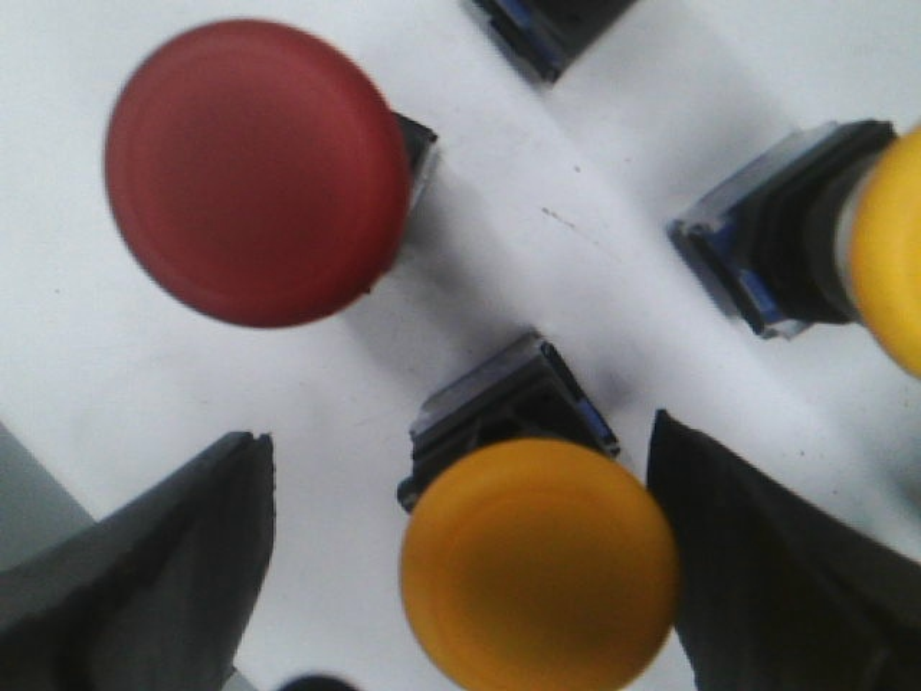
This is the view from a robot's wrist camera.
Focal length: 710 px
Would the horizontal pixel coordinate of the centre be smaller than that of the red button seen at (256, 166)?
No

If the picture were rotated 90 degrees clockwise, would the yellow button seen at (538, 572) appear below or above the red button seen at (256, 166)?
Below

